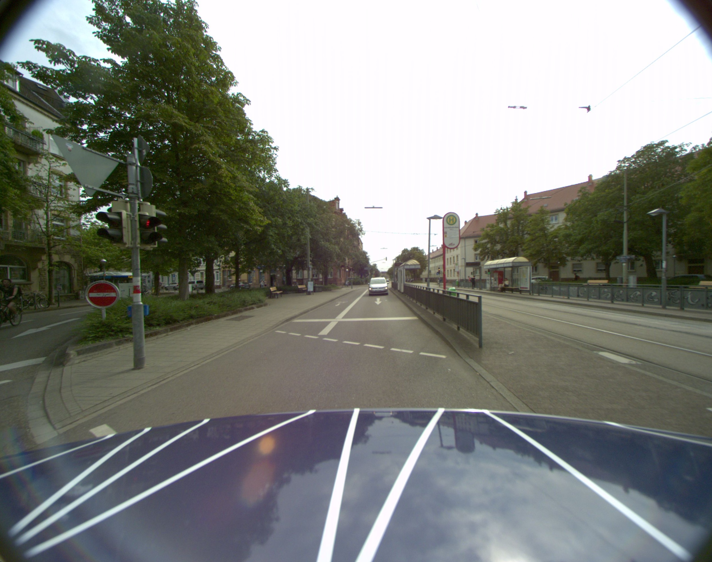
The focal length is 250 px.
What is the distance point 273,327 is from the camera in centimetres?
883

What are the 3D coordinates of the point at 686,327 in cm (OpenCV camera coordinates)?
(936, 125, 711)

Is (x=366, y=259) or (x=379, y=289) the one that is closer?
(x=379, y=289)

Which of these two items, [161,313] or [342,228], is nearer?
[161,313]

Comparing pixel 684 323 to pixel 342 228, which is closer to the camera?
pixel 684 323

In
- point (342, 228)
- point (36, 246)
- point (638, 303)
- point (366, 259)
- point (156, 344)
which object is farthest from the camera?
point (366, 259)

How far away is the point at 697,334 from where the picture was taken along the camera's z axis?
6.29 metres

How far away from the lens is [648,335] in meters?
6.30

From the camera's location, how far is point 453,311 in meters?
6.67

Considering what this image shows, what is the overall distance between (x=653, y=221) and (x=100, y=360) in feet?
118

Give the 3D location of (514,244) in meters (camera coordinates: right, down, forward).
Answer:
(26.44, -6.67, 42.01)

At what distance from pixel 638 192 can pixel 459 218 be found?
1176 inches

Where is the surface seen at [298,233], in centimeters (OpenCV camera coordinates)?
(-470, -398, 1993)

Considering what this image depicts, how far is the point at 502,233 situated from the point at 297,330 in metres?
47.0

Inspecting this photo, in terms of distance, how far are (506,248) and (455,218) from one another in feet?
142

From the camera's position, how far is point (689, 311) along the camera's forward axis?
31.3 ft

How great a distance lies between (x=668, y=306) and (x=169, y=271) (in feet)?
155

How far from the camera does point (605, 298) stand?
12.9 meters

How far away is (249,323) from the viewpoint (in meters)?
9.45

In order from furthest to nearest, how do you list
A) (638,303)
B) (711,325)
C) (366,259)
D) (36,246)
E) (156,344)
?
(366,259), (36,246), (638,303), (711,325), (156,344)

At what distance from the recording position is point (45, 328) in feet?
31.8

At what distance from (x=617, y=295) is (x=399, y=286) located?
14.6 m

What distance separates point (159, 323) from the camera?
7.22 metres
